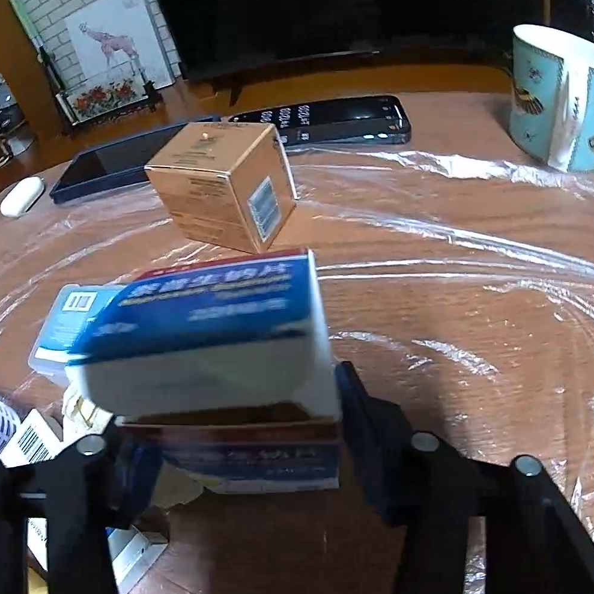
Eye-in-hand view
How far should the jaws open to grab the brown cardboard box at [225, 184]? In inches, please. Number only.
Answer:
3.1
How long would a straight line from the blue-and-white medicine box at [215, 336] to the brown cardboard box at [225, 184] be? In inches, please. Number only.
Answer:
4.0
